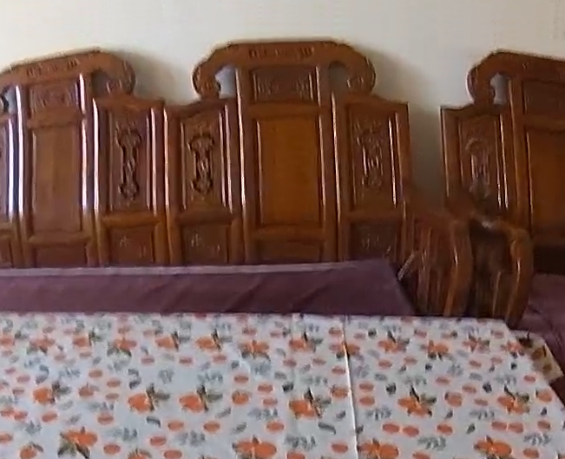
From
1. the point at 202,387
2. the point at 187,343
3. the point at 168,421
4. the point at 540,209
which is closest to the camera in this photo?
the point at 168,421

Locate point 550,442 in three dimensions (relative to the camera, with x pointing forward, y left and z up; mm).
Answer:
(554, -338, -233)

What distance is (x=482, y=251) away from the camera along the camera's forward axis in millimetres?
1138

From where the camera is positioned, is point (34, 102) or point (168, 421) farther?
point (34, 102)

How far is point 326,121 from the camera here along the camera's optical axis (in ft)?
5.00

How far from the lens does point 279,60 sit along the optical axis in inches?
59.67

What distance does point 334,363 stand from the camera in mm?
743

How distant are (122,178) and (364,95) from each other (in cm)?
75.3

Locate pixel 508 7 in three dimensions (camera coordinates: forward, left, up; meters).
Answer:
(1.479, -0.729, 0.715)

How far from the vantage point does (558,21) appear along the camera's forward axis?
1470 millimetres

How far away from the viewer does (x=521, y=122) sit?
1.49 meters

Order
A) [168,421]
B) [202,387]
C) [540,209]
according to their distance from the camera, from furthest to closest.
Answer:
[540,209]
[202,387]
[168,421]

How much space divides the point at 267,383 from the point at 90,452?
25.5 centimetres

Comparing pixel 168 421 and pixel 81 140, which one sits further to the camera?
pixel 81 140

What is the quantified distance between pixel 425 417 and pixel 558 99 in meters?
1.28

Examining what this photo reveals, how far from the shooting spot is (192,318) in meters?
0.89

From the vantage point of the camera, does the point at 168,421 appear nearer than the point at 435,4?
Yes

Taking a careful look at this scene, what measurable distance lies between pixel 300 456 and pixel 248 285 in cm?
83.9

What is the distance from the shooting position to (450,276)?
0.99 metres

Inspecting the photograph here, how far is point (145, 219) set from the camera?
5.094ft

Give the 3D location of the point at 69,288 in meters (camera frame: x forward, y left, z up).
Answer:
(1.366, 0.575, -0.152)

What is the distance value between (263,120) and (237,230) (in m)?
0.33

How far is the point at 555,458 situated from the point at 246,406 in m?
0.39
